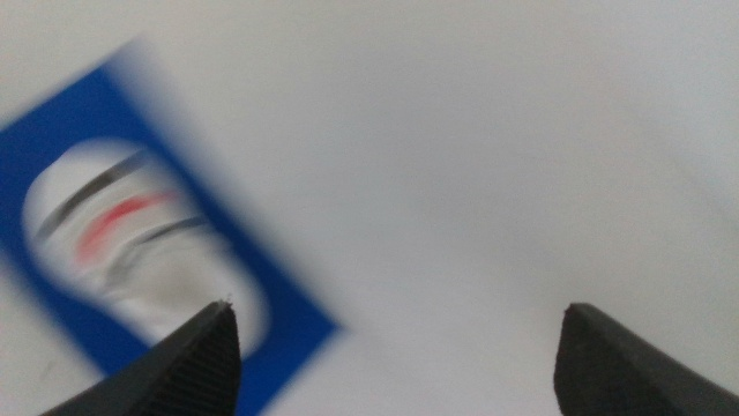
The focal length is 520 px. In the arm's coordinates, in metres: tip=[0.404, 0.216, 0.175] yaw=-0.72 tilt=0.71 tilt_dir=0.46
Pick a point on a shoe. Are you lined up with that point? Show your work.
Shoe: at (121, 236)
Spot straight below the gripper: (275, 363)
Error right in the image ~ -0.083 m
Error up in the image ~ 0.059 m
Image right, in the arm's axes = (cos(yaw), sin(yaw)) = (cos(-0.72), sin(-0.72)) = (0.752, -0.659)
Image up, in the arm's axes = (-sin(yaw), cos(yaw)) = (0.659, 0.752)
Move = error right * image right + error up * image up = -0.083 * (0.752, -0.659) + 0.059 * (0.659, 0.752) = (-0.024, 0.099) m
New position = tip + move = (0.404, 0.216) + (-0.024, 0.099) = (0.380, 0.315) m
Distance to move = sqrt((-0.024)**2 + 0.099**2) = 0.102 m
Lined up (within 0.02 m)? 0.102 >= 0.02, so no
